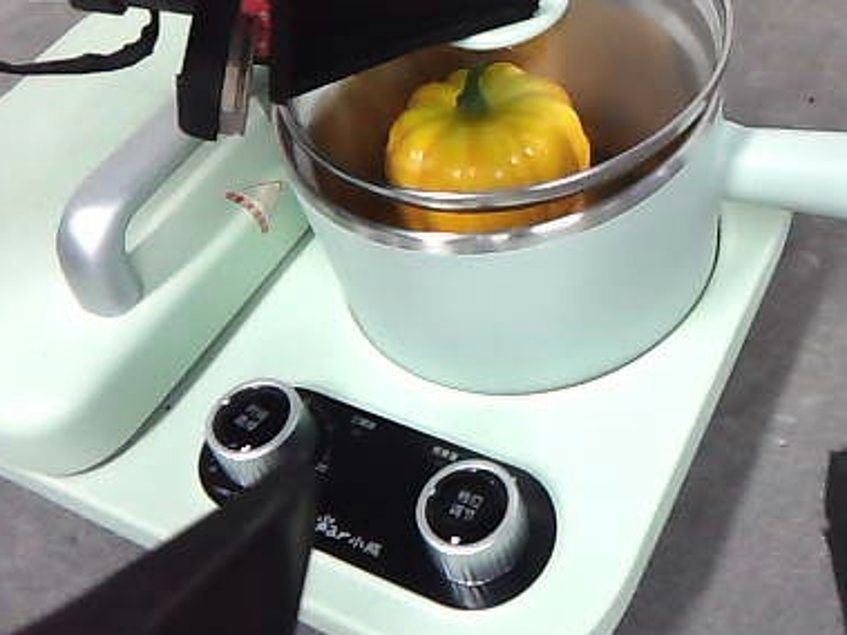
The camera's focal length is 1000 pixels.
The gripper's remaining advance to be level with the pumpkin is 10 inches.
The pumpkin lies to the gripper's left.
